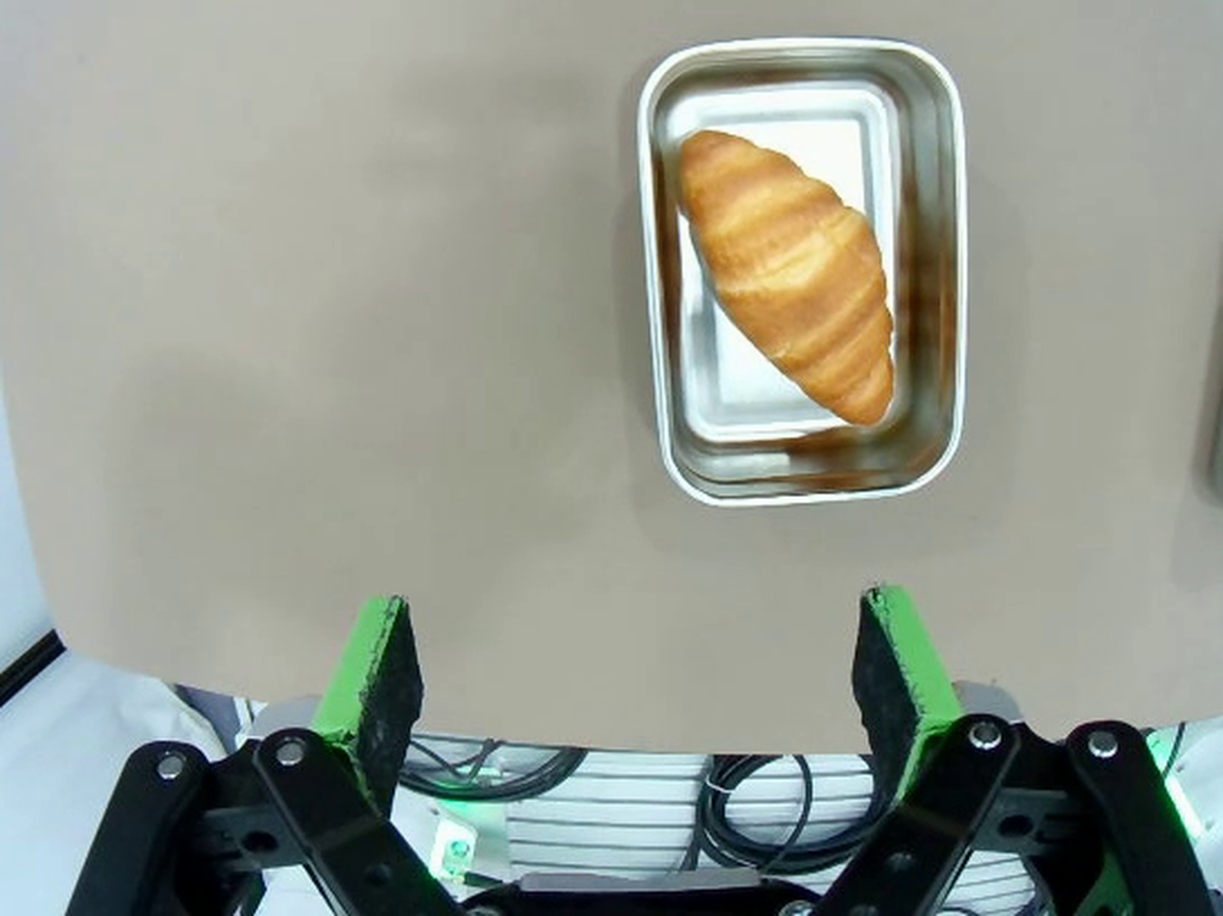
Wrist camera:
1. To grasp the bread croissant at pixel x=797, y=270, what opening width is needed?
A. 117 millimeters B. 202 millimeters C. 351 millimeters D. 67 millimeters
D.
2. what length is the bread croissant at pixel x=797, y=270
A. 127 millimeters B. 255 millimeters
A.
